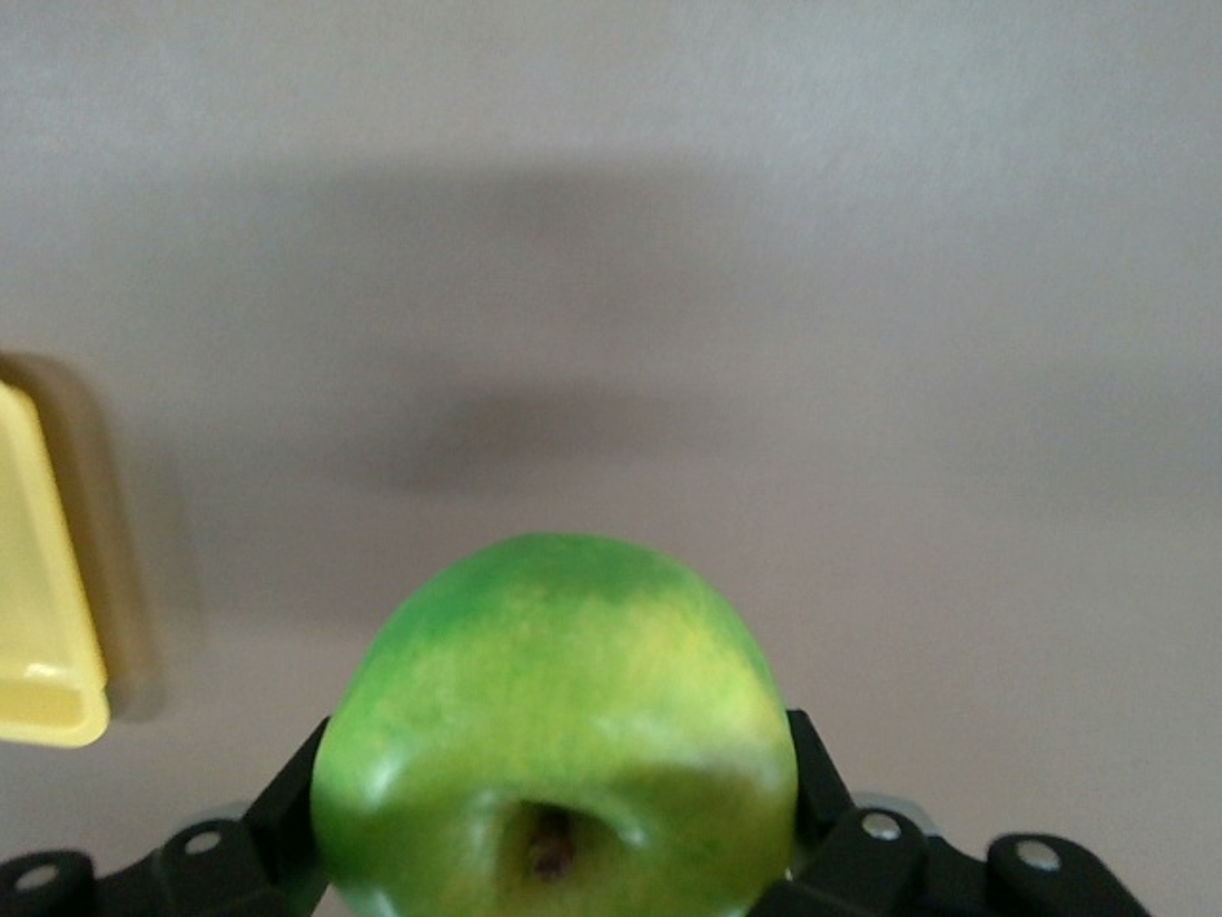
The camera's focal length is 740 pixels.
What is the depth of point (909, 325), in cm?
35.7
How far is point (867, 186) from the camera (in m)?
0.335
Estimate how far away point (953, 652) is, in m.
0.425
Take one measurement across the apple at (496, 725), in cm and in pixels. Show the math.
Real size ~ 7.3 cm
Edges: (329, 725), (785, 725)
Size in the image = 785 - 329 = 456 px
